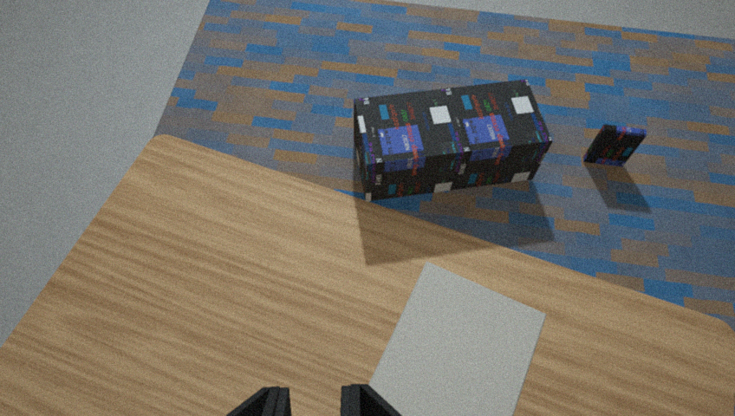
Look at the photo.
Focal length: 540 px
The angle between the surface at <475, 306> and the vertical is 90 degrees.
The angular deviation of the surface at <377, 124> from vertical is 90 degrees.
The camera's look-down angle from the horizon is 60 degrees.
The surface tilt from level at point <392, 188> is 90 degrees.
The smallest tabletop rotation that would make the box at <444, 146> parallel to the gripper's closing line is 8 degrees.
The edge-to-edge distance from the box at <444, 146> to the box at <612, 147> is 6.6 cm.
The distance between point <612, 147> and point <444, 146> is 19.9 cm.
